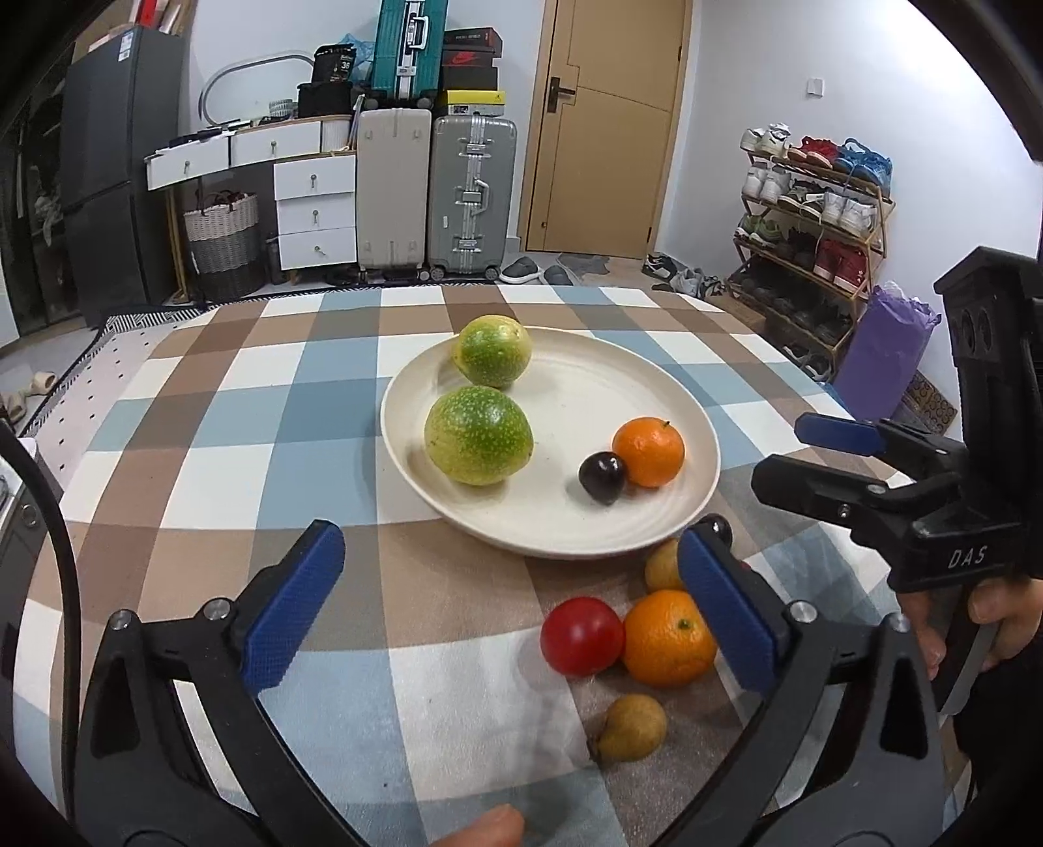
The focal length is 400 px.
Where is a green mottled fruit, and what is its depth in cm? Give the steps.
Location: (476, 430)
Endpoints: (431, 459), (522, 413)
Size in the image = √((522 - 431)² + (459 - 413)²) = 102 px
Physical size ≈ 5.6 cm
Distance from the camera = focal length × physical size / size in the image = 400 × 5.6 / 102 = 22.0 cm
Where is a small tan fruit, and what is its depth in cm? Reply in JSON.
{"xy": [635, 722], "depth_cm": 11.0}
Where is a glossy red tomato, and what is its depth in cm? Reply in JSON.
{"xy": [581, 636], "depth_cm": 13.8}
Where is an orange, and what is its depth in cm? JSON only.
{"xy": [671, 648], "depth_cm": 13.0}
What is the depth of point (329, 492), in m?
0.218
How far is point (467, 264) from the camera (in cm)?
218.5
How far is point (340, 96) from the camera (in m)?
1.567
